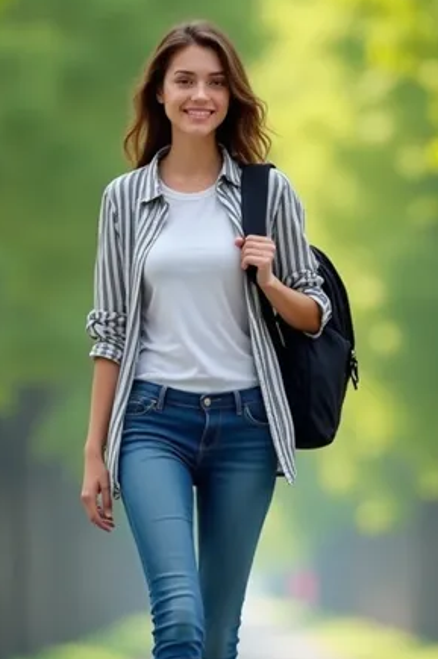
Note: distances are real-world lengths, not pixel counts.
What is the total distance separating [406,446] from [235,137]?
26461 mm

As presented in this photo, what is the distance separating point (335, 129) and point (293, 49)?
1.74 m

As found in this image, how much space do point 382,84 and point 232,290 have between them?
2079 cm

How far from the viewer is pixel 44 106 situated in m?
25.0

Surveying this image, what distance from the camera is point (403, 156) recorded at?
96.0ft

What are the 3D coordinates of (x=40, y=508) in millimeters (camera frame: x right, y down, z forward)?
(-2749, 2748, 44651)

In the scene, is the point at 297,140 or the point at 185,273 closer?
the point at 185,273

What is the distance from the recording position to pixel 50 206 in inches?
1018

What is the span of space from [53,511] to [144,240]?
3965 cm

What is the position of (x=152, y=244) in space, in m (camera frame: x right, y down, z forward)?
(-0.18, -0.22, 7.69)

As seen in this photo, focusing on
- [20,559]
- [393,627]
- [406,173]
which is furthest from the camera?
[393,627]

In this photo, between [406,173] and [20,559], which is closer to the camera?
[406,173]

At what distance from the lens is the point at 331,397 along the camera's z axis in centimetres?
772

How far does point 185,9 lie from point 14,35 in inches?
113

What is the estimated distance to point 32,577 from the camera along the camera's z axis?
133ft

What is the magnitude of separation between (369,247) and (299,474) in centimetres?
3541

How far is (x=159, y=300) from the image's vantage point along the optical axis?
768 cm

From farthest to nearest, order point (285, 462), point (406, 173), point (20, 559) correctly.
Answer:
point (20, 559)
point (406, 173)
point (285, 462)

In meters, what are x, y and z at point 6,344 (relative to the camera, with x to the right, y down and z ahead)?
(-2.22, 0.16, 30.42)

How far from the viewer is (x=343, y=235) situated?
3170cm

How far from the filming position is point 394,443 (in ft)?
117

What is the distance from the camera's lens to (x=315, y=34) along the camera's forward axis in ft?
99.2

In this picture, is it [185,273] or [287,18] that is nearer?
[185,273]
